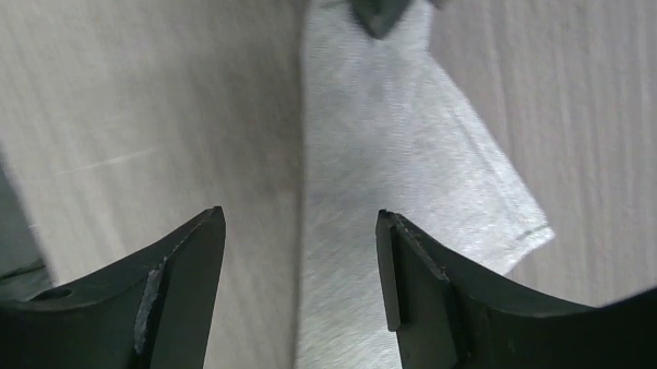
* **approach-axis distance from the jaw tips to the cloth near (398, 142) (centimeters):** 6.0
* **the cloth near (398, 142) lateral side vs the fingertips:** right
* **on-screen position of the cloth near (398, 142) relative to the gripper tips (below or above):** above
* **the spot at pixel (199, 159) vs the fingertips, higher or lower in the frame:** higher
